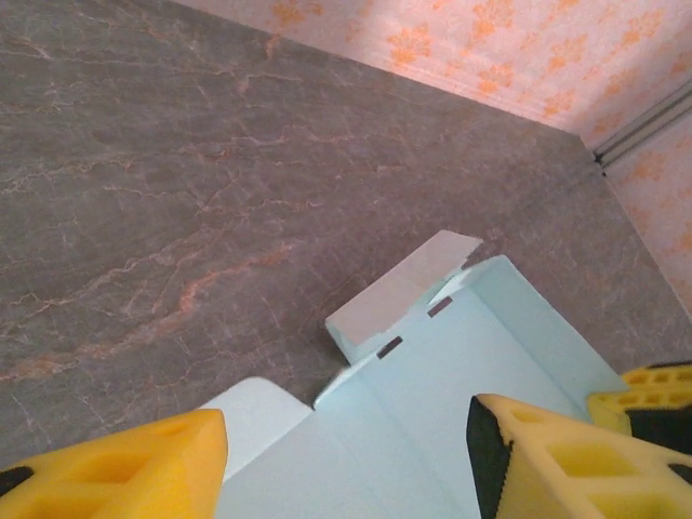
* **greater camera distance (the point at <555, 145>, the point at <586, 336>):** point at <555, 145>
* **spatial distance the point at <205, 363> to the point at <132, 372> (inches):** 1.4
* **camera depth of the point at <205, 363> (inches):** 9.1
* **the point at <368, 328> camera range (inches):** 9.1
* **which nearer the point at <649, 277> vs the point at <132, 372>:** point at <132, 372>
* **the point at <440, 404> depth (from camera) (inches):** 11.3
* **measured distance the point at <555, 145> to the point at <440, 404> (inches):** 19.9
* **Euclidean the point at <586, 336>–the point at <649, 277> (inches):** 9.1
